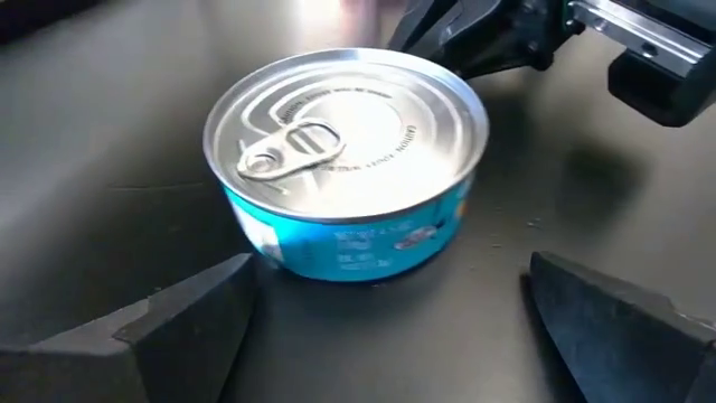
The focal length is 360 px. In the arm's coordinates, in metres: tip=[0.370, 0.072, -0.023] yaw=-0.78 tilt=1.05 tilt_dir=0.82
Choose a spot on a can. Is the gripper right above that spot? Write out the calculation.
Can: at (347, 168)
Where the gripper would land: (394, 268)
Error right in the image ≈ -0.012 m
Error up in the image ≈ 0.015 m
Image right, in the arm's axes = (cos(yaw), sin(yaw)) = (cos(-0.78), sin(-0.78)) = (0.711, -0.703)
Image up, in the arm's axes = (-sin(yaw), cos(yaw)) = (0.703, 0.711)
Move = error right × image right + error up × image up = -0.012 × (0.711, -0.703) + 0.015 × (0.703, 0.711) = (0.002, 0.019) m
New position = tip + move = (0.370, 0.072) + (0.002, 0.019) = (0.372, 0.091) m
Length of the move = √(0.002² + 0.019²) = 0.019 m
Lined up (within 0.02 m)? 0.019 < 0.02, so yes
